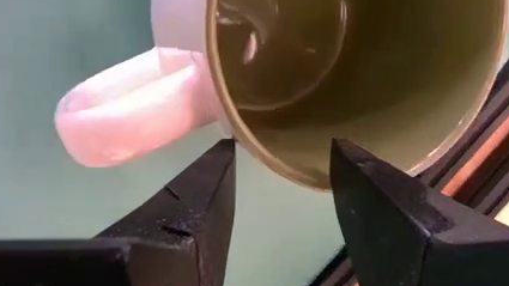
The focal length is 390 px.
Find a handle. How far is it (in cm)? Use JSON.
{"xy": [135, 107], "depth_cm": 10.0}
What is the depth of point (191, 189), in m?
0.074
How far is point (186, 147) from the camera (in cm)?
19.1
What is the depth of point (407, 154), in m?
0.121
